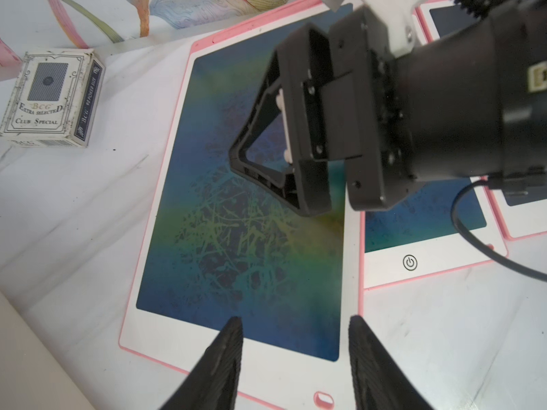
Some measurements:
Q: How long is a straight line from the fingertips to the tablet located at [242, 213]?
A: 3.4 inches.
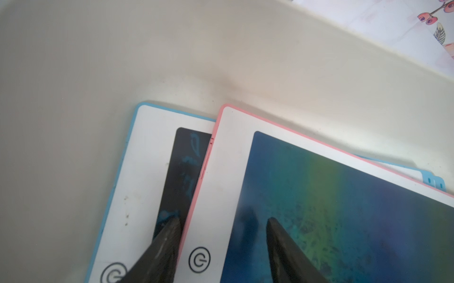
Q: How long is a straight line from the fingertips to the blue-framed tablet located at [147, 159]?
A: 2.4 inches.
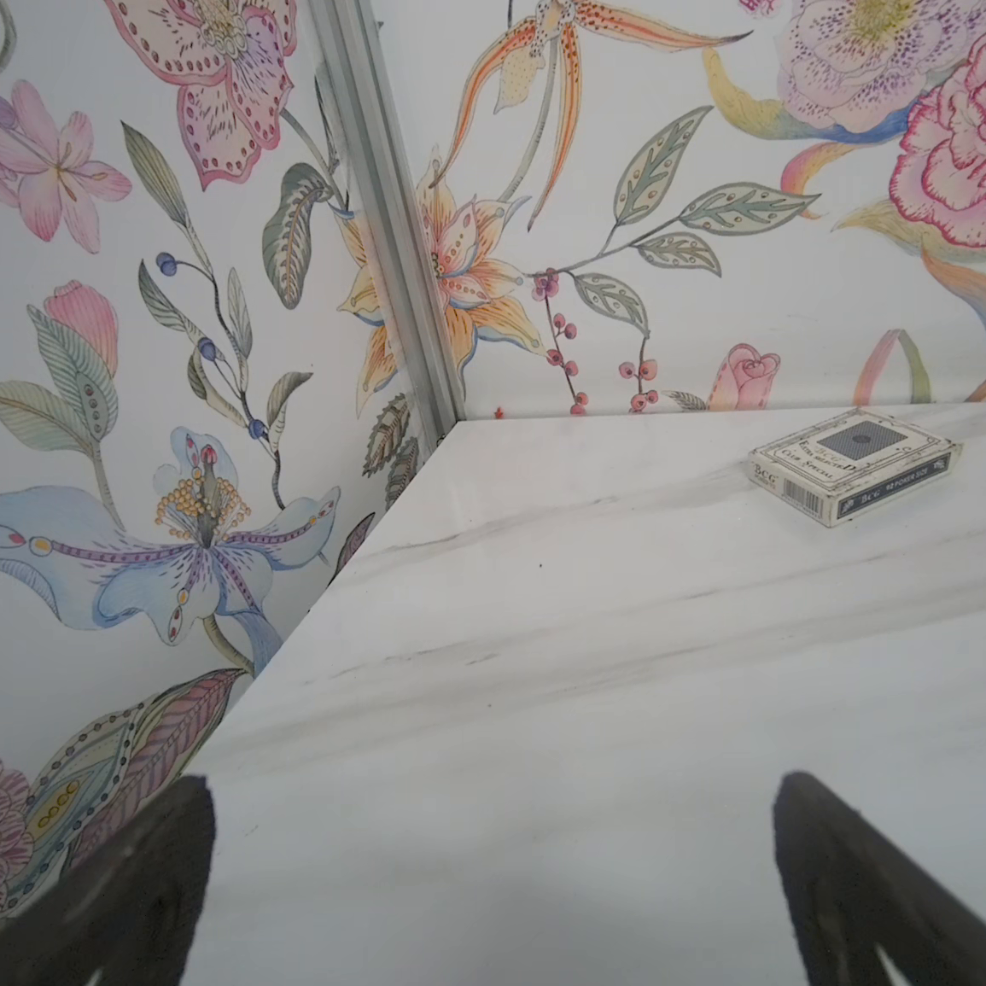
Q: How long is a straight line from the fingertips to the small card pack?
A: 12.5 inches.
